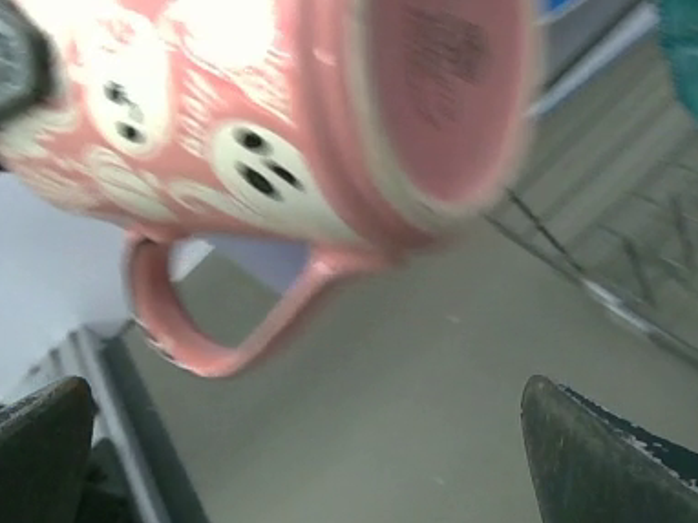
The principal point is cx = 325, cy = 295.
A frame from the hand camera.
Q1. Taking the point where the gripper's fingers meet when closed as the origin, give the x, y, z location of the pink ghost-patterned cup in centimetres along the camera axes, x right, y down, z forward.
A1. (-0.1, -6.2, -3.4)

